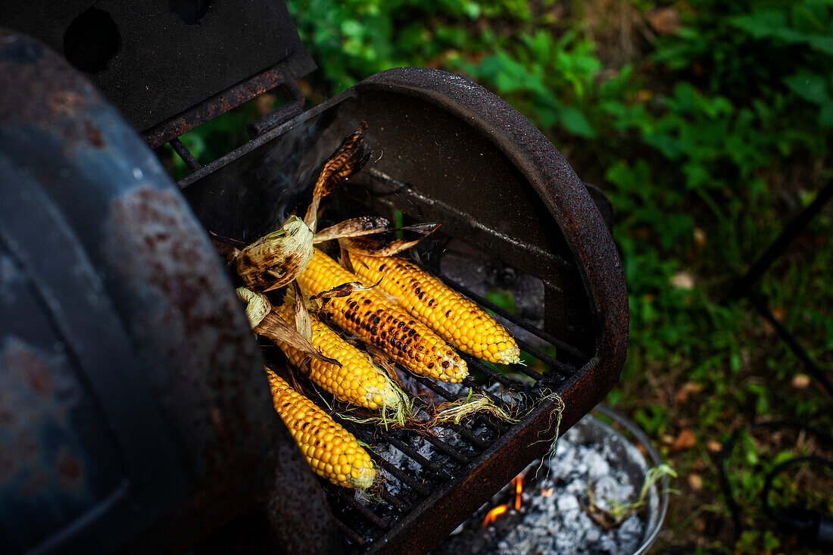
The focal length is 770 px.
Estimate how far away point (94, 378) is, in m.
0.380
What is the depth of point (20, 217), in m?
0.376
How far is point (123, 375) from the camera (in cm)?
38.6
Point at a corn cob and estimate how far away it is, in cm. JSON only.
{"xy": [440, 307], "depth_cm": 67.5}
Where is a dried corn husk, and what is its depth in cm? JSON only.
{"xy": [276, 257], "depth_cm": 62.9}
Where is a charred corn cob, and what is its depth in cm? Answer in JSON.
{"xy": [382, 323], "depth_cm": 66.2}
